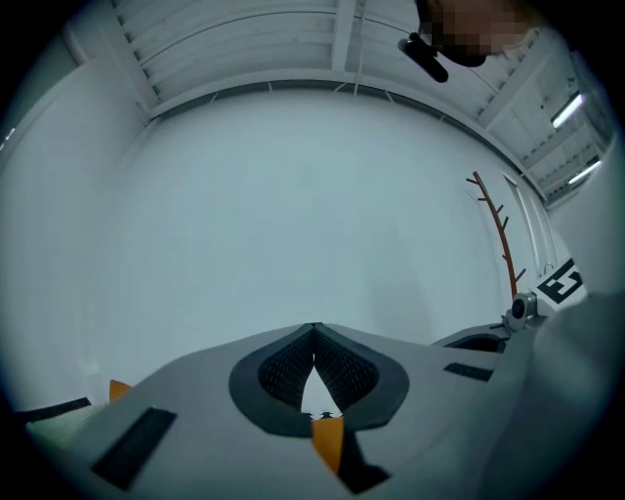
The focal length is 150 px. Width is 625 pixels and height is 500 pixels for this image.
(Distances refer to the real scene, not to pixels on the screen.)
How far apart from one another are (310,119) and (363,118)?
0.444 meters

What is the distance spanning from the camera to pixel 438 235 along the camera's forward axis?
0.621 meters

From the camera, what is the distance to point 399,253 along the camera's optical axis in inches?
22.97

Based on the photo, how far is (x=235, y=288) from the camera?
506 mm

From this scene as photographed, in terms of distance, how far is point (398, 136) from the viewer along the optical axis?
867mm

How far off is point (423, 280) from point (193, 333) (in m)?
0.977

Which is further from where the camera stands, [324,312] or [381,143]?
[381,143]

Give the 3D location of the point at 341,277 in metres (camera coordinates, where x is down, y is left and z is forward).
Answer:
(0.099, -0.109, 0.539)

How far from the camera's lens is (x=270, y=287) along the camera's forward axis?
0.517m

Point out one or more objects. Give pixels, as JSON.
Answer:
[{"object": "thin coat stand", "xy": [500, 229]}]

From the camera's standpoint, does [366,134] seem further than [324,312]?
Yes

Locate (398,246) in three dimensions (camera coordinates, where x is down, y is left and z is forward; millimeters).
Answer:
(-20, -380, 592)

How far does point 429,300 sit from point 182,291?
1.046 meters

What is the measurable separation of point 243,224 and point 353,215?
46.7cm

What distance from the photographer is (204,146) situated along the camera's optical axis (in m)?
0.682

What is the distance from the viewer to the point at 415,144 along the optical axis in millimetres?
851

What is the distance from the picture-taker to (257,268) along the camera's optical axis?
53.3cm

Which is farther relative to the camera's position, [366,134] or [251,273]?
[366,134]
